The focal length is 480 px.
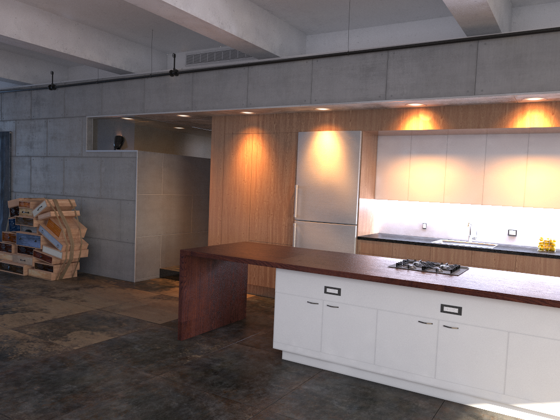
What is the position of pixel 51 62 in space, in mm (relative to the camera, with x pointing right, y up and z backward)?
(-5023, 3197, -9766)

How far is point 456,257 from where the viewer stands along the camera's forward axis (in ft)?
19.1

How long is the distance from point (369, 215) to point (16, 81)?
24.4ft

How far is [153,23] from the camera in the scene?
710cm

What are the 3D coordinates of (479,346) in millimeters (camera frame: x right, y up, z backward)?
(1375, -965, -3712)

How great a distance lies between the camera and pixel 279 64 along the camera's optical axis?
639 centimetres

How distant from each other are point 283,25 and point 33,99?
209 inches

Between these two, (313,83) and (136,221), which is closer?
(313,83)

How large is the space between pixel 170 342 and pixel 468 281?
303 cm

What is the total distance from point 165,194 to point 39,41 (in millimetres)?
2919

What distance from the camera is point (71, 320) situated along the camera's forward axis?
223 inches

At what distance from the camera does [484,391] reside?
12.2ft

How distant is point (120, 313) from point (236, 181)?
2.57 meters

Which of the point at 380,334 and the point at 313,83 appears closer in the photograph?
the point at 380,334

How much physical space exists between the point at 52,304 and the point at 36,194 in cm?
370

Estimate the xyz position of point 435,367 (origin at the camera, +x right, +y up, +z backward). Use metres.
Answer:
(1.08, -1.18, -3.89)

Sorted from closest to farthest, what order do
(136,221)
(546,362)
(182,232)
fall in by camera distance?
(546,362) < (136,221) < (182,232)

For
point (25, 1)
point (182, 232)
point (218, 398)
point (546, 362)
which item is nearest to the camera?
point (546, 362)

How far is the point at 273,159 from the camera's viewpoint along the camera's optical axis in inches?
279

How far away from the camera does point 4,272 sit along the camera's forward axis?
27.0 ft

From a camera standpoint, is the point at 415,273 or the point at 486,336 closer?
the point at 486,336

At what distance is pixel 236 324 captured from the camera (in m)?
5.79

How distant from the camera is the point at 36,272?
796cm
